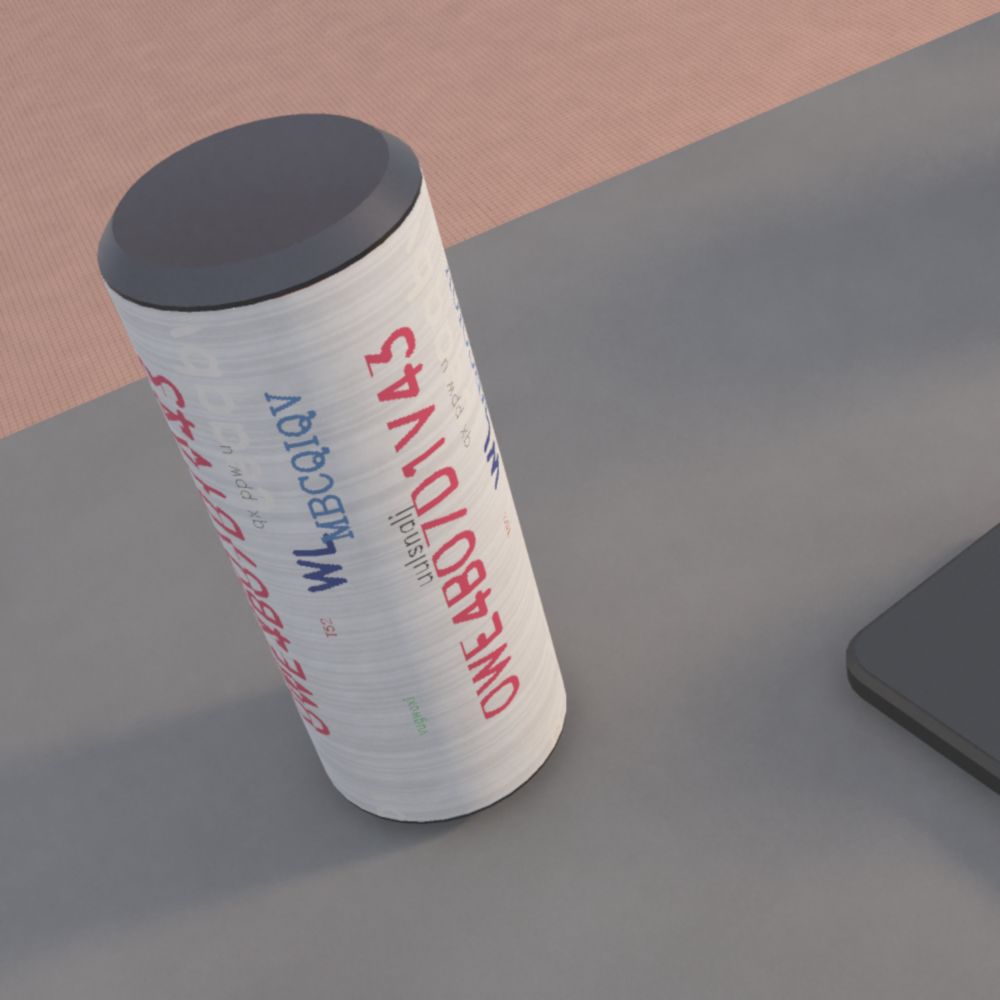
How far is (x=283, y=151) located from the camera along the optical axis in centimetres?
24.5

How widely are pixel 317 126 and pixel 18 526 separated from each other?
203 millimetres

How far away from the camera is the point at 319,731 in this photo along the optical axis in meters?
0.296

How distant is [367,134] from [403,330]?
0.033 m

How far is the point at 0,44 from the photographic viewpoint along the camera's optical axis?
3268 millimetres

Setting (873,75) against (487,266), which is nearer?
(487,266)

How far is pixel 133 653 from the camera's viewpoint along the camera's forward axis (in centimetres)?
36.5

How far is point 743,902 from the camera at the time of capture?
28.0 cm

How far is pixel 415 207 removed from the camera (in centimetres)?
23.4

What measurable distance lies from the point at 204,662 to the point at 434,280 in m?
0.149

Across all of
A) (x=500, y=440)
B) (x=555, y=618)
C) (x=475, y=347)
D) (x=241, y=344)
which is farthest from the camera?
(x=475, y=347)

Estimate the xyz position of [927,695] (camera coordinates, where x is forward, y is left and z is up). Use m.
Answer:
(0.296, -0.083, -0.038)

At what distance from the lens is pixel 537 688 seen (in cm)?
29.9

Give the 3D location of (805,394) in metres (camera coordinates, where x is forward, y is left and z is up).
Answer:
(0.384, -0.077, 0.026)

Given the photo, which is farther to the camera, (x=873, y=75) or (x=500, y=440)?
(x=873, y=75)

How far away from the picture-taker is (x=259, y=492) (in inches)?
9.75

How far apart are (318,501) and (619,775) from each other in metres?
0.098
